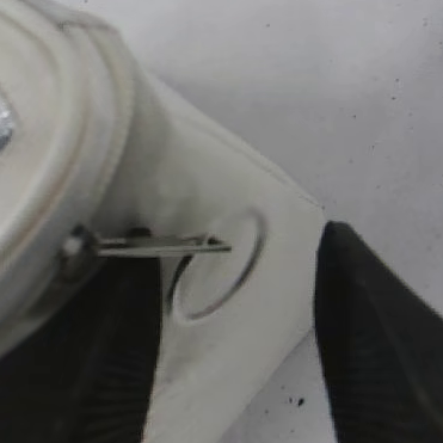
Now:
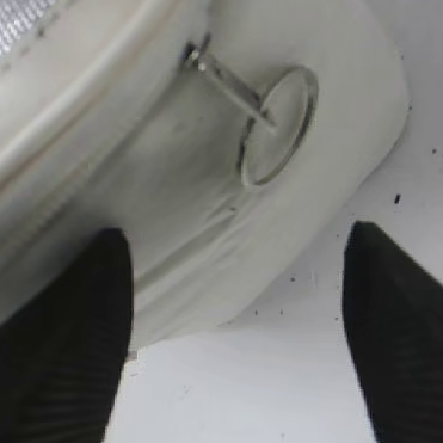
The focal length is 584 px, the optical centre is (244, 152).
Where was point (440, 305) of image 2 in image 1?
on the gripper
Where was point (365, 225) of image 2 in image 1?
on the gripper
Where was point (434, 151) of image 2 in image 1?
hidden
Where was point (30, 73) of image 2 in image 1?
out of view
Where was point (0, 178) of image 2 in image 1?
out of view
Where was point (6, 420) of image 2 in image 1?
on the gripper
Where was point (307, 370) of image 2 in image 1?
out of view
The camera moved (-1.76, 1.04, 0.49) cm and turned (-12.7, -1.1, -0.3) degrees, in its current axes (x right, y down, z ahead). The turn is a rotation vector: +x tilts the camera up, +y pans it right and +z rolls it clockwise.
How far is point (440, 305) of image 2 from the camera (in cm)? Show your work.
In image 1: it moves with the camera, so can't triangulate
Depth ≈ 8.7 cm
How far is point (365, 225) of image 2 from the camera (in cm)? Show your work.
In image 1: it moves with the camera, so can't triangulate
Depth ≈ 11.8 cm
